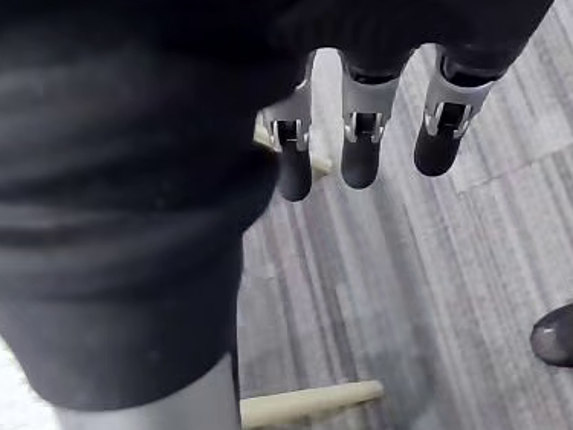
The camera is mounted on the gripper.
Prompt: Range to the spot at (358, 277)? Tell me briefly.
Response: Maybe 693 millimeters.

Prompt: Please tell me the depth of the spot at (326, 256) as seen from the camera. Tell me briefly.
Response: 732 millimeters.

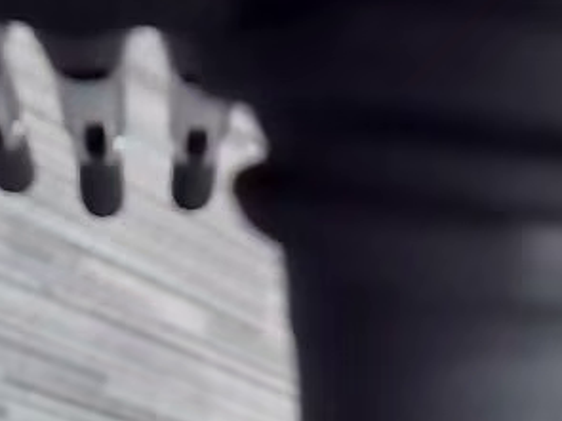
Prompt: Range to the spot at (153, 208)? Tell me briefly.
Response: Maybe 721 millimeters.

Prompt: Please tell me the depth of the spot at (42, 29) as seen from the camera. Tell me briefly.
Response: 87 millimeters.

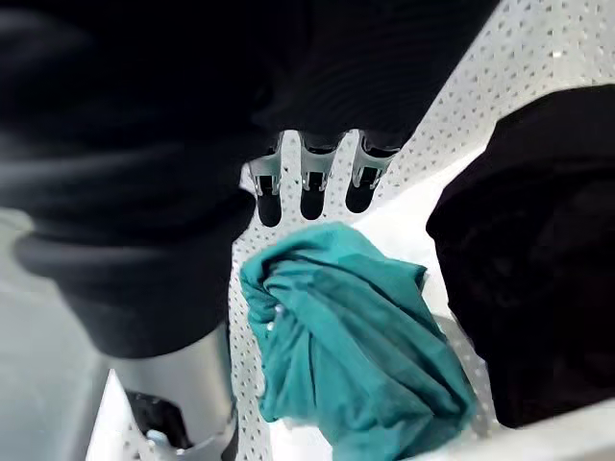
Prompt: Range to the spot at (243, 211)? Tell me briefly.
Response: Maybe 65 millimeters.

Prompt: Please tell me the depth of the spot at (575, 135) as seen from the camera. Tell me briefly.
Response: 148 millimeters.

